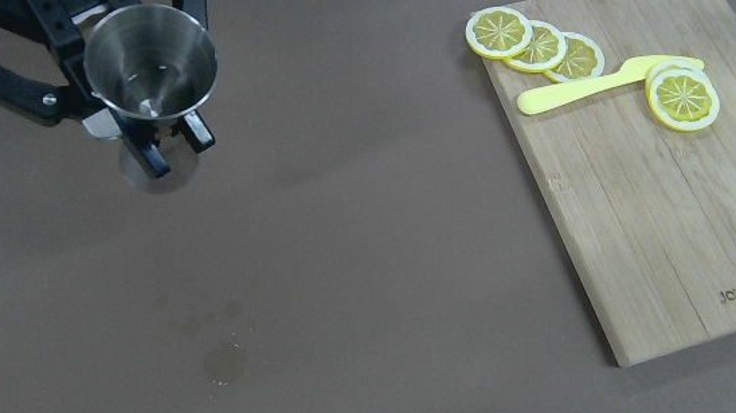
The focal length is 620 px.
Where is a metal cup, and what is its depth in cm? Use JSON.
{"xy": [149, 52], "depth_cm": 25.3}
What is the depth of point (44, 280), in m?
0.461
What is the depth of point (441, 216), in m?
0.492
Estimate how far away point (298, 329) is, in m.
0.450
